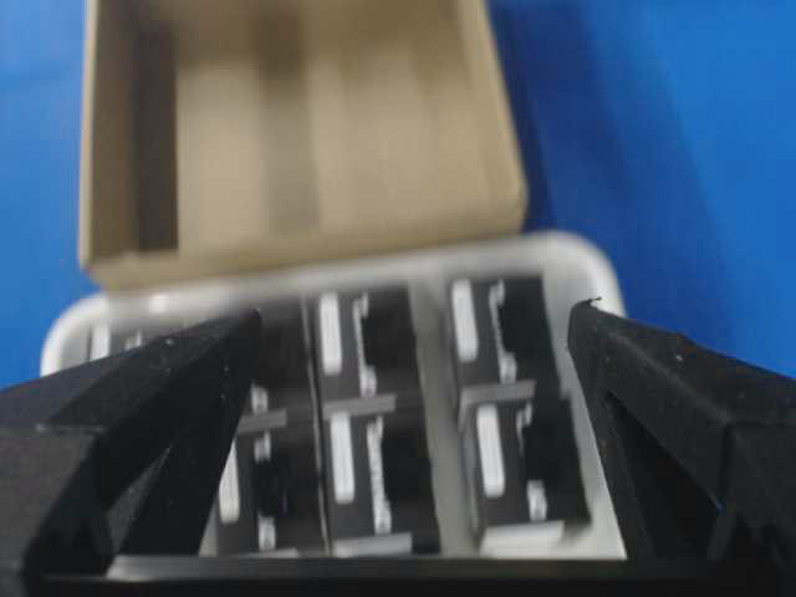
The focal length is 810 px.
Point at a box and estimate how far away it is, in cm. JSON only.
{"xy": [264, 133], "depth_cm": 49.7}
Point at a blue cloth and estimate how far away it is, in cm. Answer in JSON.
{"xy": [653, 105], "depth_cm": 49.0}
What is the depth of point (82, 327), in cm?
40.2
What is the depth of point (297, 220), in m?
0.471
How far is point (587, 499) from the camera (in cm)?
35.0
